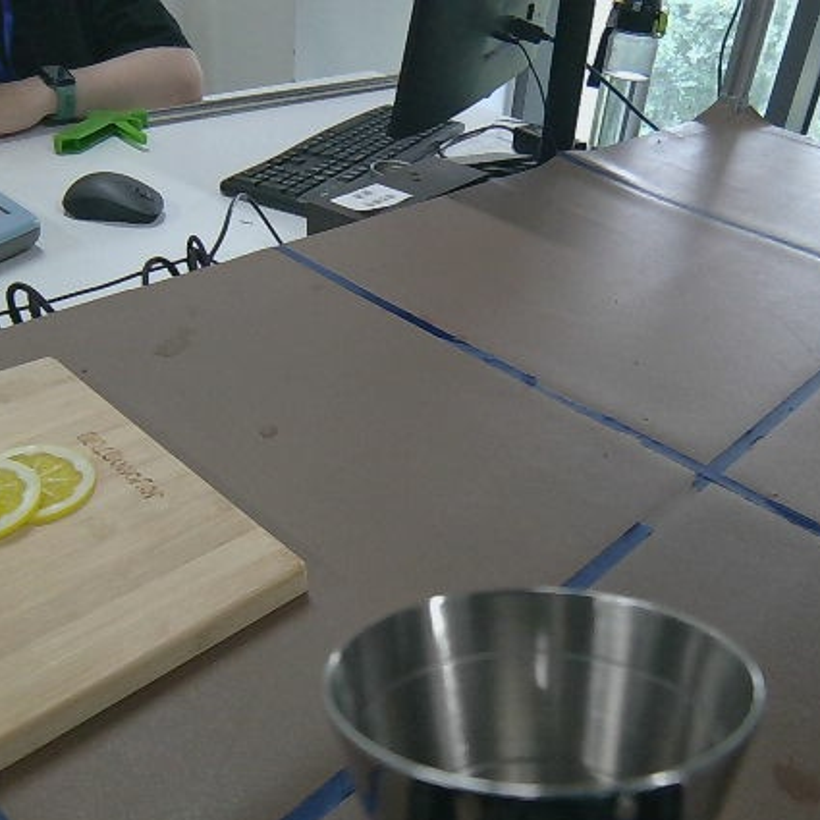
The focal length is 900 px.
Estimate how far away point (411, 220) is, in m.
0.803
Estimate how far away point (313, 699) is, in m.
0.373
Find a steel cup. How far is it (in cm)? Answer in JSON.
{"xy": [545, 738], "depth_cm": 18.9}
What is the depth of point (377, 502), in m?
0.482
